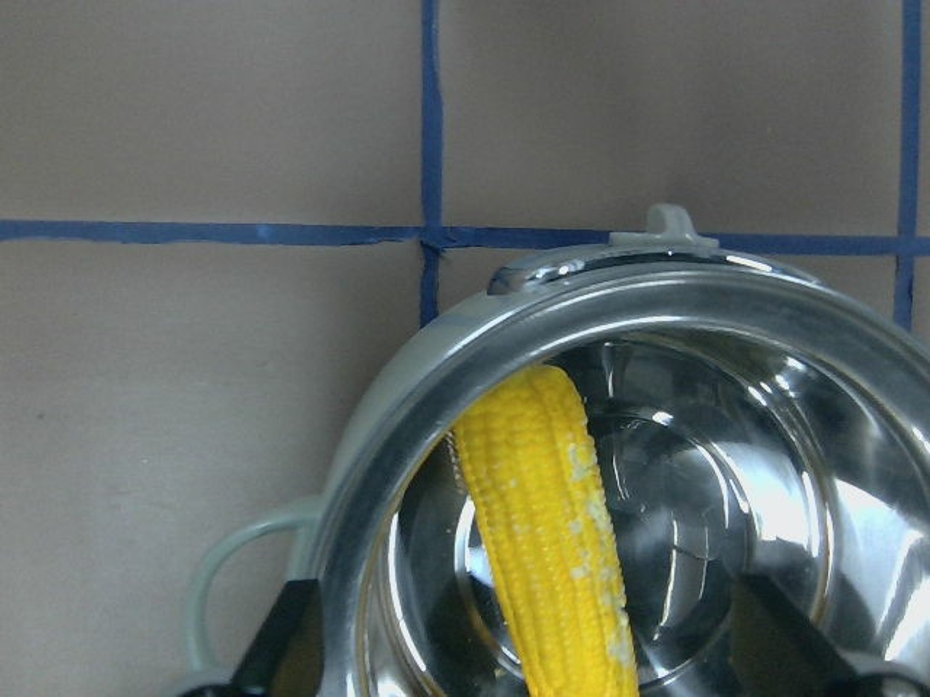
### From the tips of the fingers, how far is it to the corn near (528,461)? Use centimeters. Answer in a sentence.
The distance from the fingertips to the corn is 9.2 centimeters.

